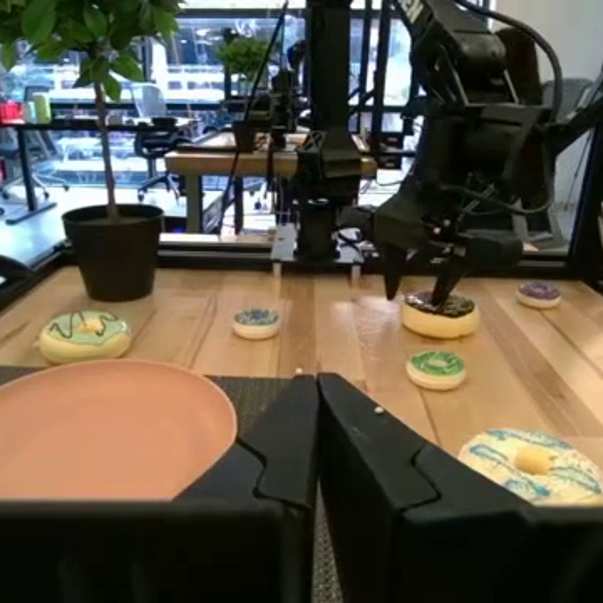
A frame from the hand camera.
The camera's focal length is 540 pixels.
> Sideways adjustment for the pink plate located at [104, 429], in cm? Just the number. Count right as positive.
-13.1
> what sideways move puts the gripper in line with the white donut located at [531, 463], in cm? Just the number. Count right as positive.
+14.9
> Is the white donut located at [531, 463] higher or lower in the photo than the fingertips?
lower
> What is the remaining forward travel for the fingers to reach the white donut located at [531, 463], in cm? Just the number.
18.3
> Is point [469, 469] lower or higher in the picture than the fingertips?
lower
